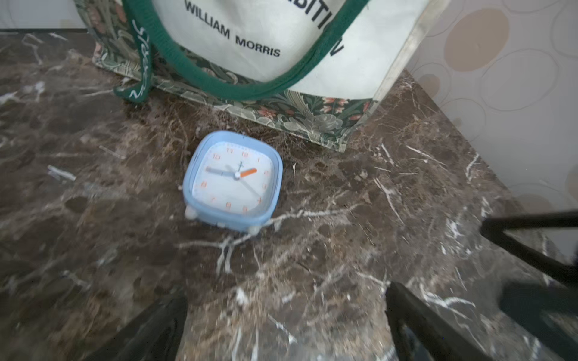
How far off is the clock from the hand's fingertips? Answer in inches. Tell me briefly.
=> About 5.4 inches.
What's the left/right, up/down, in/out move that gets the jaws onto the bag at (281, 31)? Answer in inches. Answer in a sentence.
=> It needs 0.1 inches to the left, 4.5 inches up and 4.7 inches forward.
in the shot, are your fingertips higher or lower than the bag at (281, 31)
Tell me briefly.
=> In the shot, the fingertips appear lower than the bag at (281, 31).
